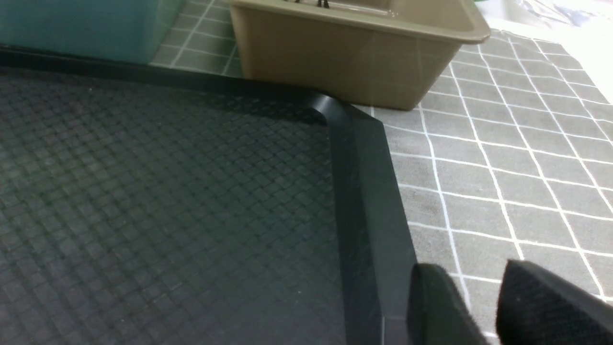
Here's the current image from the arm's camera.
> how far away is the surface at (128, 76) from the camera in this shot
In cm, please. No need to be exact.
37 cm
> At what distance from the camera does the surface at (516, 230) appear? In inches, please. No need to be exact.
12 in
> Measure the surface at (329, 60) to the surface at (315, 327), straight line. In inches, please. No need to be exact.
9 in
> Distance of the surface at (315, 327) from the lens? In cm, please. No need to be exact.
23 cm
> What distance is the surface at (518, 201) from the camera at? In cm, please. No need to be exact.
34 cm
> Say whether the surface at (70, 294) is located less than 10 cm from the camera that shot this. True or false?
false
